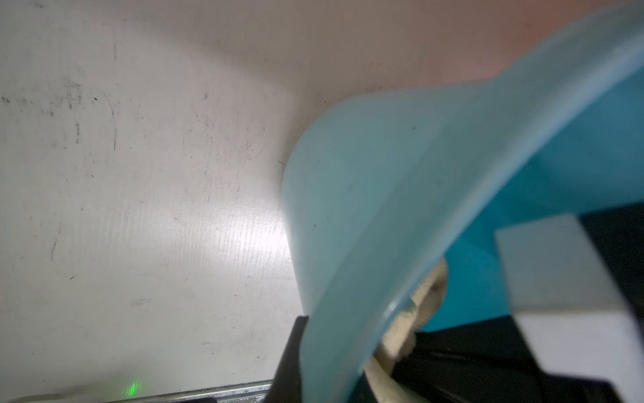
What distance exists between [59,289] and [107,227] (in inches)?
2.72

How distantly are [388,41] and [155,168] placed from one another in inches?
9.24

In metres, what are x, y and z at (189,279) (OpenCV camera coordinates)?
(-0.135, 0.075, 0.230)

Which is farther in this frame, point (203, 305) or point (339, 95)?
point (203, 305)

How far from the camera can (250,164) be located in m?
0.21

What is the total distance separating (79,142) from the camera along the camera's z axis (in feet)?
0.55

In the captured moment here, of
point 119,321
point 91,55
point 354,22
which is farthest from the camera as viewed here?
point 119,321

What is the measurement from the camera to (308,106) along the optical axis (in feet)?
0.69

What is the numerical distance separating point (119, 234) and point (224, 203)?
0.296 feet

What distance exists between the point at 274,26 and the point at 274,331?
0.31 meters

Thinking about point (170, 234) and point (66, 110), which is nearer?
point (66, 110)

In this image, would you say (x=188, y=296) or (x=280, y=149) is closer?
(x=280, y=149)

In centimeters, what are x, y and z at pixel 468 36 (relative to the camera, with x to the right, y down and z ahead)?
(15.6, -16.2, 23.6)

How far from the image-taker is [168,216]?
0.669ft

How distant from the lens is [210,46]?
173 mm

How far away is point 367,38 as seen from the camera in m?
0.20

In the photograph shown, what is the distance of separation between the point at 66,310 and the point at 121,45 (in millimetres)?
220

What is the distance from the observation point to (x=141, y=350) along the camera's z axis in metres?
0.24

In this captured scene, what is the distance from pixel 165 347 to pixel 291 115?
270 millimetres

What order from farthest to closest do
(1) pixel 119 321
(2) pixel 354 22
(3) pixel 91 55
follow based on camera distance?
(1) pixel 119 321 > (2) pixel 354 22 > (3) pixel 91 55

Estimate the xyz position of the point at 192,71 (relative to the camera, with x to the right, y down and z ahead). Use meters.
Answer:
(-0.100, -0.094, 0.174)

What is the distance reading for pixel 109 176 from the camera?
0.18m

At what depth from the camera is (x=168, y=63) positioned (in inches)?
6.62
